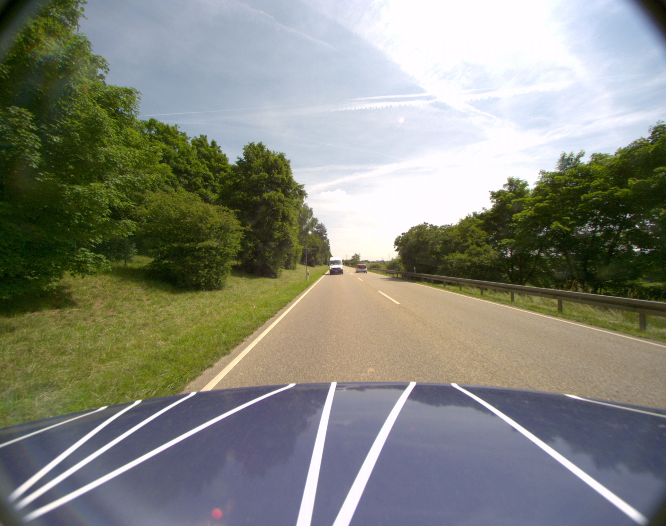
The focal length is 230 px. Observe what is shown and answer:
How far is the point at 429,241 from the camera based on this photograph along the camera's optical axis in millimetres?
20430

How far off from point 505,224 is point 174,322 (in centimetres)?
2775

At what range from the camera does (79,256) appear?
7.05 metres

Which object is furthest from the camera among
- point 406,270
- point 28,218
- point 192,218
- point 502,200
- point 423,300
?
point 406,270

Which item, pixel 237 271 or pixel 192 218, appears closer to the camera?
pixel 192 218

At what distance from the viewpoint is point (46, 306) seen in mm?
7044

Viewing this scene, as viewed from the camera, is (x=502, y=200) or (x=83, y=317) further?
(x=502, y=200)

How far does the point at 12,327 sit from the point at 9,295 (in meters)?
0.89

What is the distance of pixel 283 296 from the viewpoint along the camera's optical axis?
11686 mm

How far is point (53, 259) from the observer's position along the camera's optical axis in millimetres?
6419

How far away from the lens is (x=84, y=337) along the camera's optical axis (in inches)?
223

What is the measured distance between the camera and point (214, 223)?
12.4 m

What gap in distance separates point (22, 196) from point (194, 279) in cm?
656

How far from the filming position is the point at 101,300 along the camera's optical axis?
28.3 feet

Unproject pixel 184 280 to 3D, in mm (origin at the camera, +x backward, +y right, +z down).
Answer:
(-12074, -7712, 792)

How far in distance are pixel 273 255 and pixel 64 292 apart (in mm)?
15865

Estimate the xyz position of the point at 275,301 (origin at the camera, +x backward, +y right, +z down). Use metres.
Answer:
(-10.30, -2.59, 1.57)

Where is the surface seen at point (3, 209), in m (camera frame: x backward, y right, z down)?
(-5.58, -7.90, -1.34)

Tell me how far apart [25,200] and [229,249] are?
806 centimetres

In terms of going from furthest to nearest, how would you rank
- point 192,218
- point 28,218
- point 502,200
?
point 502,200 → point 192,218 → point 28,218

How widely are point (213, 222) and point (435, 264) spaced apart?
17.4 m

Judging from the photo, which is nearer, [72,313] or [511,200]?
[72,313]

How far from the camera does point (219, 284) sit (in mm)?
13751
